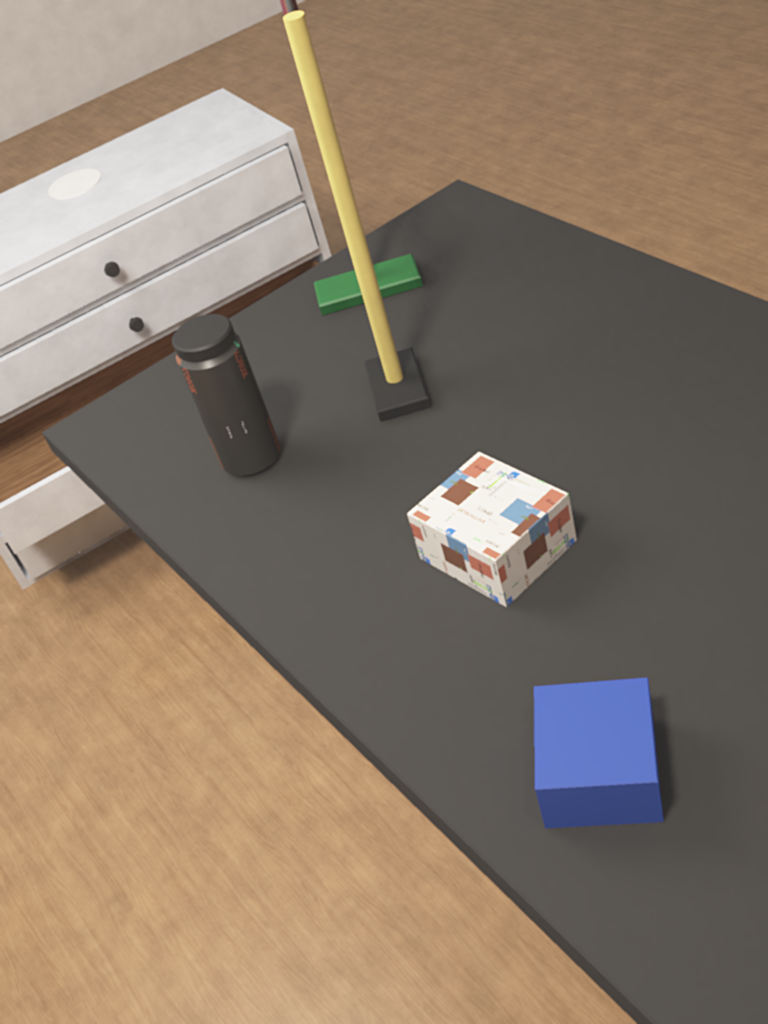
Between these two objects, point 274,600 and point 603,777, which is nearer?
point 603,777

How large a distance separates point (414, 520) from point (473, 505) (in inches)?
1.97

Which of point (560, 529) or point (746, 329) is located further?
point (746, 329)

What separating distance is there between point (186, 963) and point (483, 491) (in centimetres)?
104.0

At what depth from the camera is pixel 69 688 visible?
2.164 m

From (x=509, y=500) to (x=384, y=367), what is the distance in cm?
26.8

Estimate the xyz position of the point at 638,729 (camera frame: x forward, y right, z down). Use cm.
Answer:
(80.2, 16.8, 14.4)

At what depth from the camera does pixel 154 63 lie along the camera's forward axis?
4.248 metres

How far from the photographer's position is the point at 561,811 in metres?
0.803

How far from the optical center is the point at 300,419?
1216mm

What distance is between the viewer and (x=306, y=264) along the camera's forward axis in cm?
242.3

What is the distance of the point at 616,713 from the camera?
81.6cm

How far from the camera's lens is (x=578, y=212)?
115.45 inches

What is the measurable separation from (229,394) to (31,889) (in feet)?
3.638

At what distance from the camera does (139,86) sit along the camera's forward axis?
4.184 meters

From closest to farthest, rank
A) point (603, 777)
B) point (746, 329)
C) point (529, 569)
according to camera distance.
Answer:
1. point (603, 777)
2. point (529, 569)
3. point (746, 329)

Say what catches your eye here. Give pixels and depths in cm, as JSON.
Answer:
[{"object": "box", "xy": [596, 754], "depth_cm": 79.6}]

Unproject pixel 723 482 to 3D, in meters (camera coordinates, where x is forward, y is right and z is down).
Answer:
(1.017, 0.284, -0.025)
